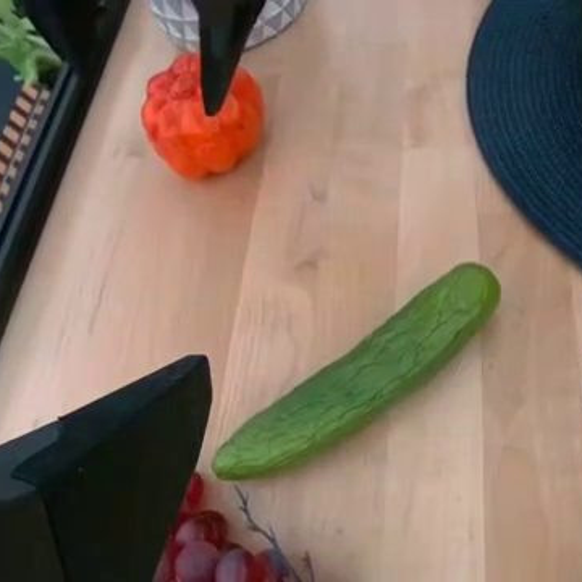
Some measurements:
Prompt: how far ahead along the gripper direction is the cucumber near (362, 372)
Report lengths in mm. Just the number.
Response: 122

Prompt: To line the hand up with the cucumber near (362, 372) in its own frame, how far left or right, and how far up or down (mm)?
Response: left 5; down 62

